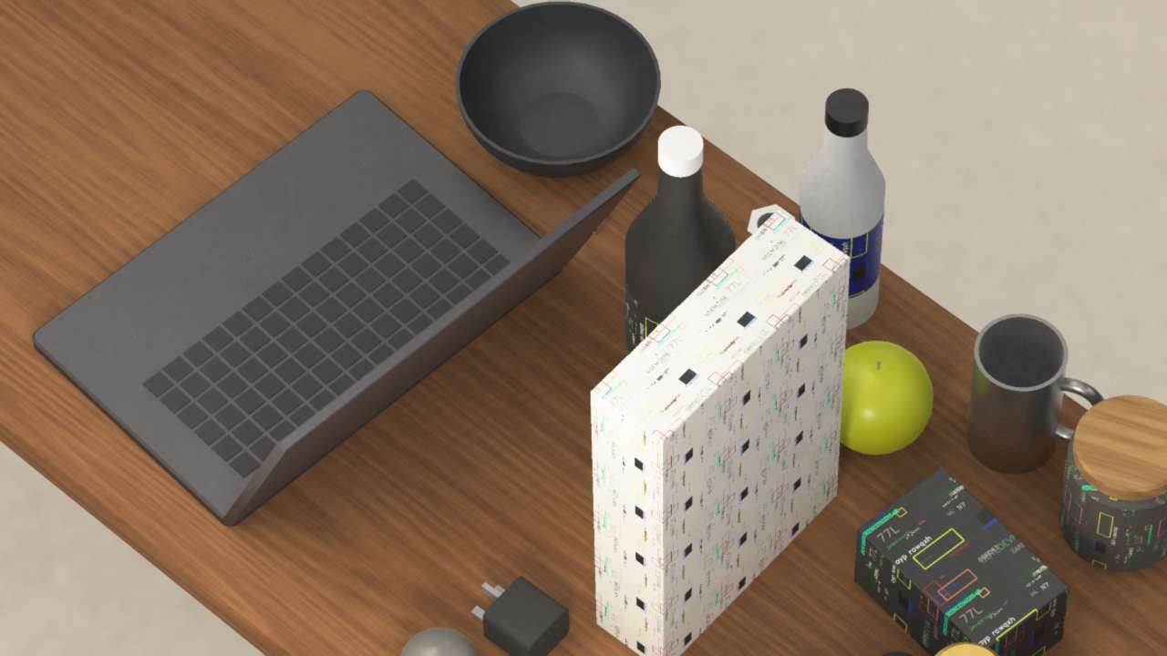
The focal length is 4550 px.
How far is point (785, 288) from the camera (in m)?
2.967
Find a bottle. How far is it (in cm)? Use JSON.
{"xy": [848, 199], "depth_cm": 317.9}
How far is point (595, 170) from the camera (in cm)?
335.3
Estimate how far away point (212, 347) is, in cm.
328.7
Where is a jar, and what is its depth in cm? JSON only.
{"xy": [1118, 485], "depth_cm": 309.8}
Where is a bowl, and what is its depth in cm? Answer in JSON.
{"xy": [558, 87], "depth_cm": 342.6}
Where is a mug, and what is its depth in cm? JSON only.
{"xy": [1019, 394], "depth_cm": 314.6}
